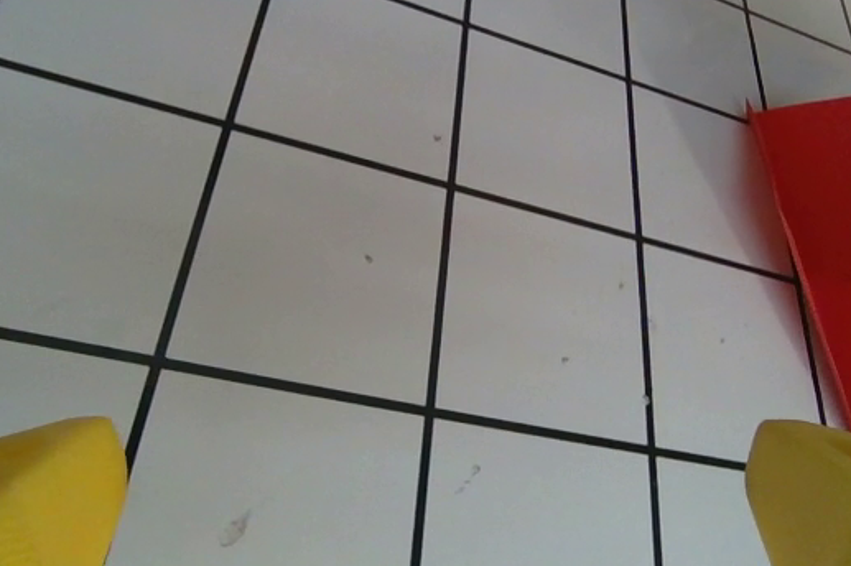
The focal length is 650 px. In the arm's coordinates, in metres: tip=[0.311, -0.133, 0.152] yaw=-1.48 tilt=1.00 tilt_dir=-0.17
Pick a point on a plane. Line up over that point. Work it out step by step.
Plane: at (848, 229)
Going straight down, the gripper lands at: (269, 511)
Gap right in the image ~ 0.285 m
Gap up in the image ~ 0.142 m
Image right, in the arm's axes = (cos(yaw), sin(yaw)) = (cos(-1.48), sin(-1.48)) = (0.091, -0.996)
Image up, in the arm's axes = (-sin(yaw), cos(yaw)) = (0.996, 0.091)
Move = gap right * image right + gap up * image up = 0.285 * (0.091, -0.996) + 0.142 * (0.996, 0.091) = (0.167, -0.271) m
Goal = tip + move = (0.311, -0.133) + (0.167, -0.271) = (0.478, -0.404) m
Length of the move = sqrt(0.167**2 + (-0.271)**2) = 0.318 m
Already lined up (within 0.02 m)? 0.318 >= 0.02, so no
